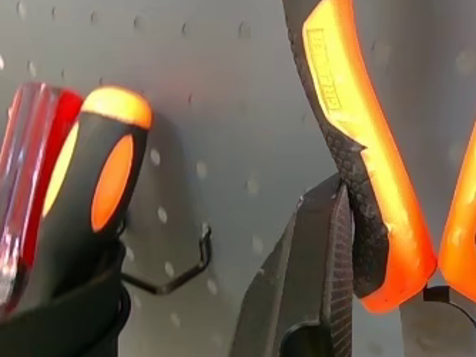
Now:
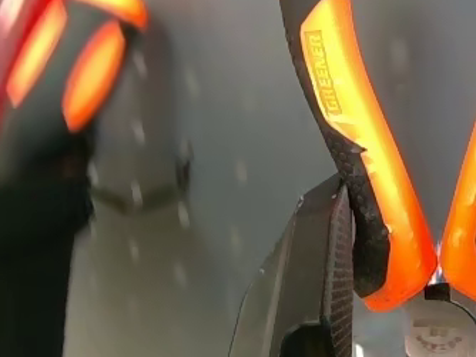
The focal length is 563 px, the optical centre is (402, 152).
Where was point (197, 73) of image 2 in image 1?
[205, 161]
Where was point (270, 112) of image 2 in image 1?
[273, 192]
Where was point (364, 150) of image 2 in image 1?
moved
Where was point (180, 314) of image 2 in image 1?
out of view
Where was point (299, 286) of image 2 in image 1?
on the gripper
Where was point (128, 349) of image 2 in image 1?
out of view
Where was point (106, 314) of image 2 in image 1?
out of view
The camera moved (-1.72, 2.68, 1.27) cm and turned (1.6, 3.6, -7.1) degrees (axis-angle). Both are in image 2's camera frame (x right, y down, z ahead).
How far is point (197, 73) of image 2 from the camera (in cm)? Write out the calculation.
Match in image 1: (205, 161)
Lens distortion: small
With the camera's turn undone = (205, 161) rotated by (-1.6, -3.6, 7.1) degrees = (164, 150)
Parallax in y = 150 - 73 = 77 px
Pixels from centre = 150 - 152 = -2 px
Depth = (focal length × move down - pixels from centre × move ahead) / parallax = (563 × 2.68 - (-2) × 1.27) / 77 = (1508.84 - (-2.54)) / 77 = 1511.38 / 77 = 19.6 cm
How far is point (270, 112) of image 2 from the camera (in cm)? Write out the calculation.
Match in image 1: (273, 192)
Lens distortion: small
With the camera's turn undone = (273, 192) rotated by (-1.6, -3.6, 7.1) degrees = (230, 190)
Parallax in y = 190 - 112 = 78 px
Pixels from centre = 190 - 152 = 38 px
Depth = (focal length × move down - pixels from centre × move ahead) / parallax = (563 × 2.68 - 38 × 1.27) / 78 = (1508.84 - 48.26) / 78 = 1460.58 / 78 = 18.7 cm
